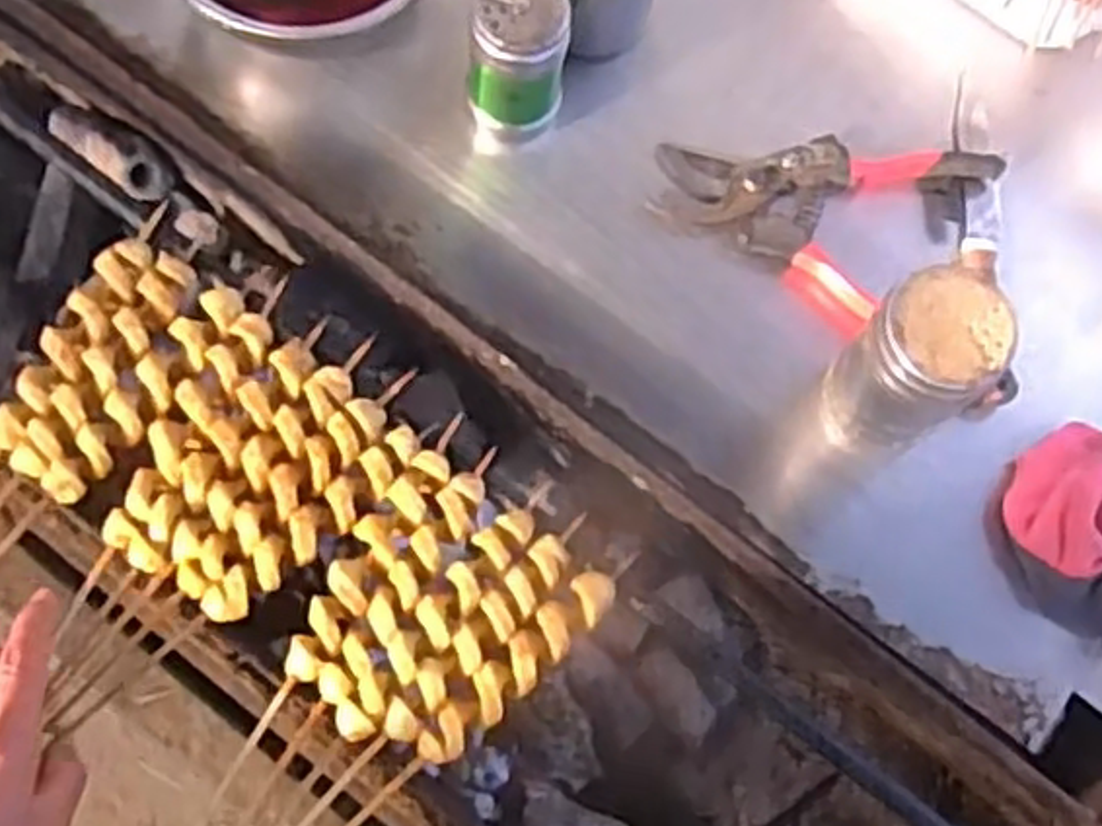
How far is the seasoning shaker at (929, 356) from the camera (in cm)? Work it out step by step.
Edge pixels: (818, 404), (1017, 316)
Actual span ≈ 11.3 cm
Apparent span = √((1017 − 818)² + (404 − 316)²) = 218 px
Focal length ≈ 1220 px
Depth = focal length × actual span ÷ apparent span = 1220 × 11.3 ÷ 218 = 63.2 cm
